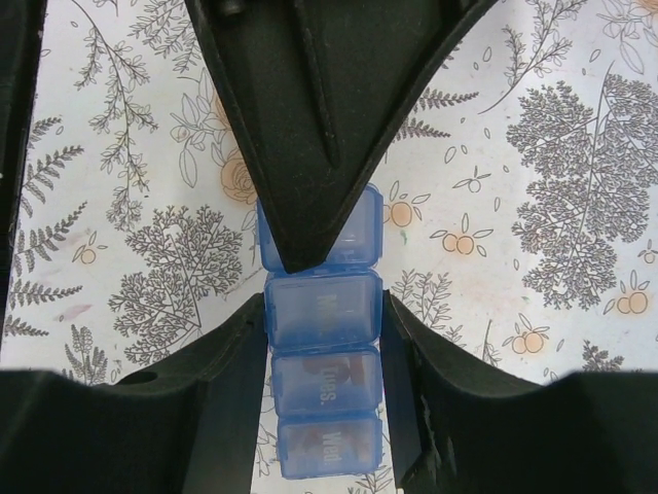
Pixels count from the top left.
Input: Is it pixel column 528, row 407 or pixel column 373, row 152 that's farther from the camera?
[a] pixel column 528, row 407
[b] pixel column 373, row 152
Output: b
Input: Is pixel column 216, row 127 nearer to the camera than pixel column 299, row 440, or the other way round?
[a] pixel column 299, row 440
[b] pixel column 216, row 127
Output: a
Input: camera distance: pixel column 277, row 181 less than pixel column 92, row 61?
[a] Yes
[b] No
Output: a
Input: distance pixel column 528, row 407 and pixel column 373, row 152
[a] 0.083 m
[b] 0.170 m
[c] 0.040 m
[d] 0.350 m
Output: a
